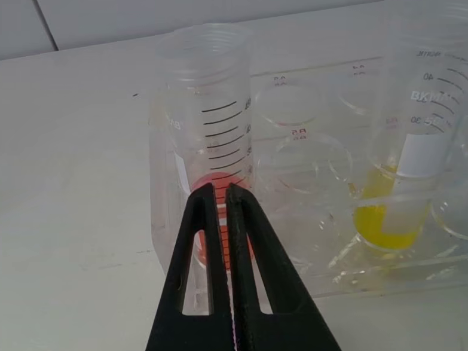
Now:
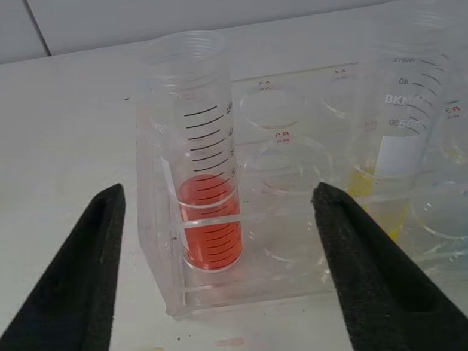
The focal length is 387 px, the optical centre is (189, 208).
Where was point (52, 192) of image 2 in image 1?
[60, 189]
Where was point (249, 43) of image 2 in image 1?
[261, 37]
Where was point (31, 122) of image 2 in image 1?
[39, 117]
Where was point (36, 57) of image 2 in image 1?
[42, 52]
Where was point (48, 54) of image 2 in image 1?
[55, 48]
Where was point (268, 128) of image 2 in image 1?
[281, 124]
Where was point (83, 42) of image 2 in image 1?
[92, 36]
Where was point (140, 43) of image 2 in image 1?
[150, 37]
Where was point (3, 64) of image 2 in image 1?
[10, 59]
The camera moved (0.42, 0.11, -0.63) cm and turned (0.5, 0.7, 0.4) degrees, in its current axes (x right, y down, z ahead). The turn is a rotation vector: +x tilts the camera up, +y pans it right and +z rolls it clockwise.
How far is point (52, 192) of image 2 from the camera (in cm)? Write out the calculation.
In image 1: (60, 189)
Lens distortion: small
With the camera's turn undone = (60, 189) rotated by (-0.5, -0.7, -0.4) degrees = (55, 193)
Shift in x = 55 − 52 = 3 px, too small to triangulate
Depth by eye ≈ 26.0 cm
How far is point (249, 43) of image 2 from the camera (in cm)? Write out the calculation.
In image 1: (261, 37)
Lens distortion: small
With the camera's turn undone = (261, 37) rotated by (-0.5, -0.7, -0.4) degrees = (255, 41)
Shift in x = 255 − 249 = 6 px, too small to triangulate
Depth by eye ≈ 33.4 cm
